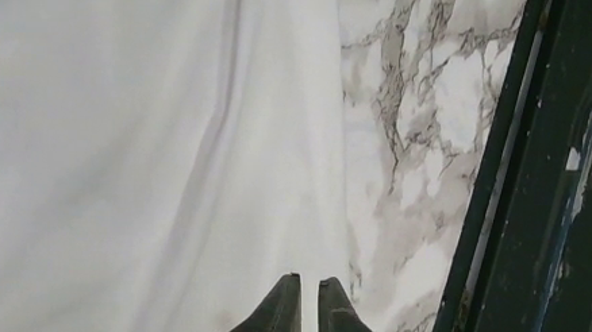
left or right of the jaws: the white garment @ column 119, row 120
Left.
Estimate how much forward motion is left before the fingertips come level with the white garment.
Roughly 7.9 cm ahead of the tips.
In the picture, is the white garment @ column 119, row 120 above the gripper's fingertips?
Yes.
